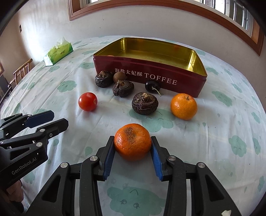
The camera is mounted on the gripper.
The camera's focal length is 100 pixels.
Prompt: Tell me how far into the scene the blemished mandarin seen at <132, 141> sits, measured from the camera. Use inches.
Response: 3.8 in

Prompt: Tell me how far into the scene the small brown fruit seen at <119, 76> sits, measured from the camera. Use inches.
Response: 7.1 in

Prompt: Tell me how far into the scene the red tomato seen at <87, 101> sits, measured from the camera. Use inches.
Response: 5.6 in

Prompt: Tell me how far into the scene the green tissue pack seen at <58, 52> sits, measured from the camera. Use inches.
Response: 11.8 in

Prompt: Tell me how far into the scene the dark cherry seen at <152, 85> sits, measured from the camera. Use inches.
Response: 6.6 in

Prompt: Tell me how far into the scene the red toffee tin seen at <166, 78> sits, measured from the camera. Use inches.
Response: 6.6 in

